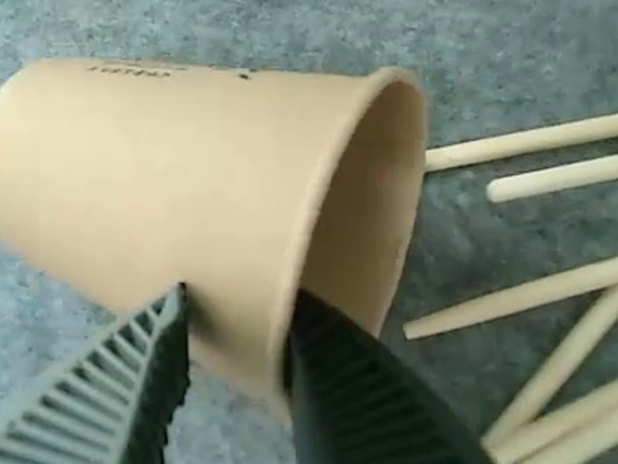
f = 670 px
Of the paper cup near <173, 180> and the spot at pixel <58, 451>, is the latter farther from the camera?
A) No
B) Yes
A

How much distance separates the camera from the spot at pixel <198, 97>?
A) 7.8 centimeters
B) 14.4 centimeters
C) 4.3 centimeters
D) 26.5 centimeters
B

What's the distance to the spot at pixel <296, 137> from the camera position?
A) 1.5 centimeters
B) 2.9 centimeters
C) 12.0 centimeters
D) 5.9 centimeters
C

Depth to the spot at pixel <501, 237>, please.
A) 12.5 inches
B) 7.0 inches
B

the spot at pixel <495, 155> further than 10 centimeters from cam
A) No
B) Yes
B

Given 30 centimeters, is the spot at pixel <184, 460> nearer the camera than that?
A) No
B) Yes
B

